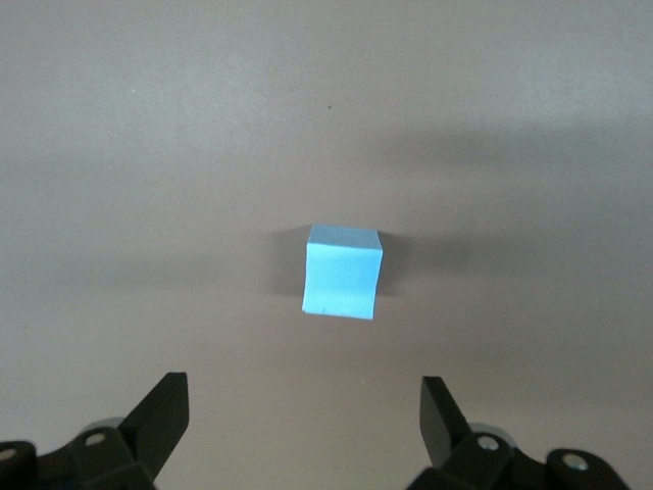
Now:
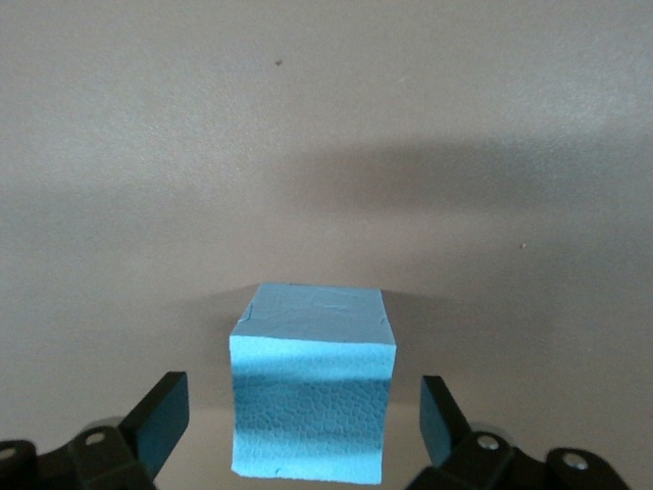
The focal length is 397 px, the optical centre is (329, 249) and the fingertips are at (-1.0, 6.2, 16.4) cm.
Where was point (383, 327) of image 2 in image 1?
[377, 243]
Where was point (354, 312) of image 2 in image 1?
[362, 238]
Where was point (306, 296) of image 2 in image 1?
[337, 231]
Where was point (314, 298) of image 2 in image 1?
[342, 232]
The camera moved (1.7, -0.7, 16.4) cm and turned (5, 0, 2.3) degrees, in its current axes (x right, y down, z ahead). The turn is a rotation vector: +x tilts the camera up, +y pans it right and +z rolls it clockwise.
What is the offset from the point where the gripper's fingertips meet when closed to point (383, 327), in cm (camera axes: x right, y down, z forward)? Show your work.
In image 1: (377, 243)
Lens distortion: small
Corrected for the turn = (377, 243) rotated by (-5, 0, -2.3) degrees = (378, 276)
Shift in y = 276 - 327 = -51 px
Pixels from centre = 276 - 249 = 27 px
Depth = (focal length * move down - pixels from centre * move ahead) / shift = (397 * (-0.7) - 27 * 16.4) / (-51) = (-277.9 - 442.8) / (-51) = -720.7 / (-51) = 14.1 cm
Right of the camera = (x - centre x) * depth / focal length = (383 - 329) * 14.1 / 397 = 1.9 cm
Down from the camera = (y - centre y) * depth / focal length = (327 - 249) * 14.1 / 397 = 2.8 cm
Offset = (right, down, depth) - fingertips = (1.9, 2.8, 14.1) - (-1.0, 6.2, 16.4) = (2.9, -3.4, -2.3) cm
Between the fingers? no
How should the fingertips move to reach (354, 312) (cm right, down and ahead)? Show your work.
In image 1: (362, 238)
Lens distortion: small
Corrected for the turn = (362, 238) rotated by (-5, 0, -2.3) degrees = (362, 271)
Shift in y = 271 - 312 = -41 px
Pixels from centre = 271 - 249 = 22 px
Depth = (focal length * move down - pixels from centre * move ahead) / shift = (397 * (-0.7) - 22 * 16.4) / (-41) = (-277.9 - 360.8) / (-41) = -638.7 / (-41) = 15.6 cm
Right of the camera = (x - centre x) * depth / focal length = (354 - 329) * 15.6 / 397 = 1.0 cm
Down from the camera = (y - centre y) * depth / focal length = (312 - 249) * 15.6 / 397 = 2.5 cm
Offset = (right, down, depth) - fingertips = (1.0, 2.5, 15.6) - (-1.0, 6.2, 16.4) = (2.0, -3.7, -0.8) cm
Between the fingers? no
